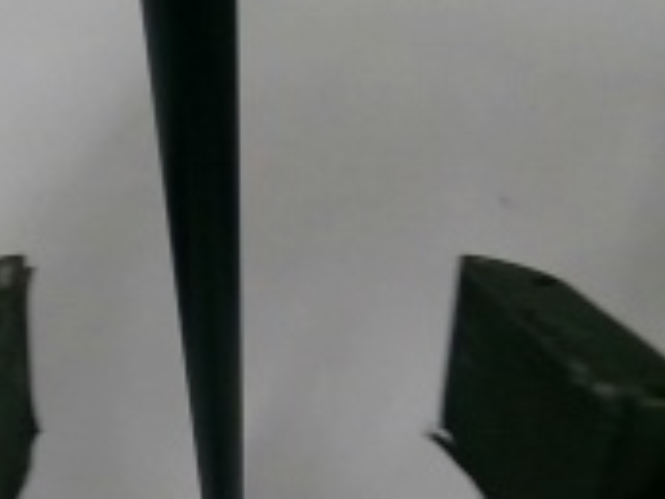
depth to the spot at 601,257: 0.211 m.
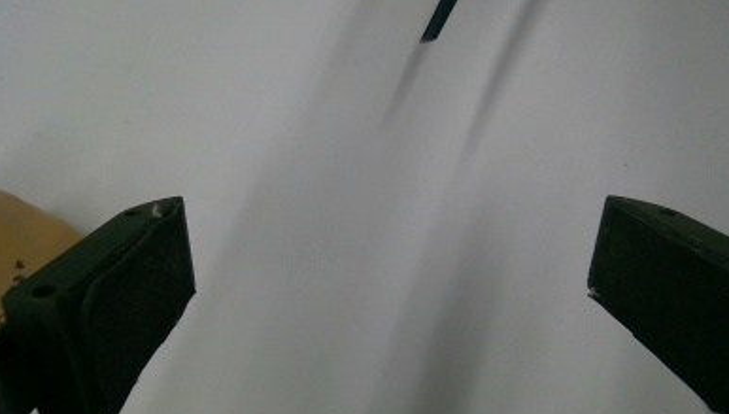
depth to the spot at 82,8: 0.263 m.
